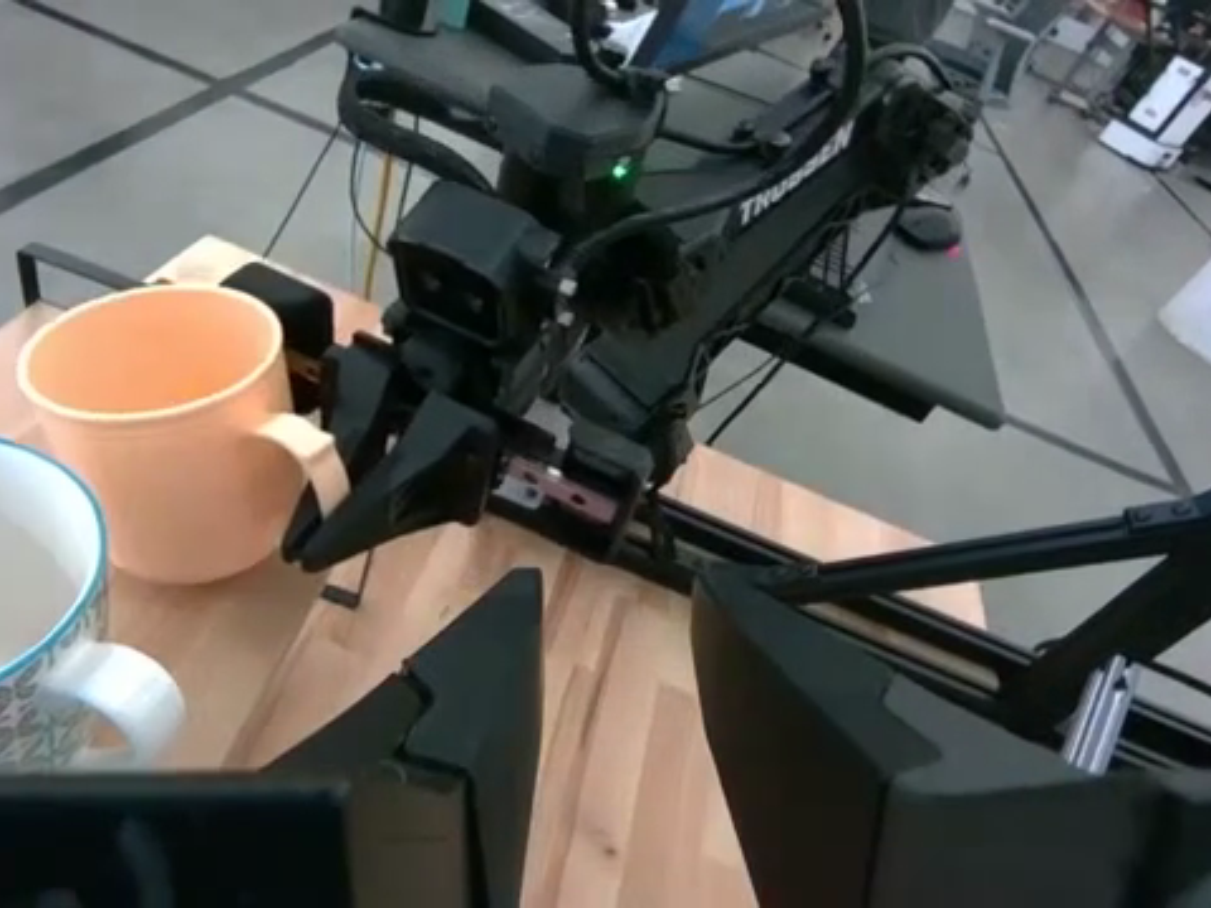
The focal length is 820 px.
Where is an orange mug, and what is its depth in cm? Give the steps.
Position in the image: (155, 369)
Edges: (121, 294), (251, 565)
Apparent size = sqrt((251 - 121)**2 + (565 - 294)**2) = 301 px
Physical size ~ 11.1 cm
Depth = focal length * physical size / apparent size = 820 * 11.1 / 301 = 30.2 cm
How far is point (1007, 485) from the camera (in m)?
2.406
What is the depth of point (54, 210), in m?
2.066
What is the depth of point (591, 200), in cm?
32.6
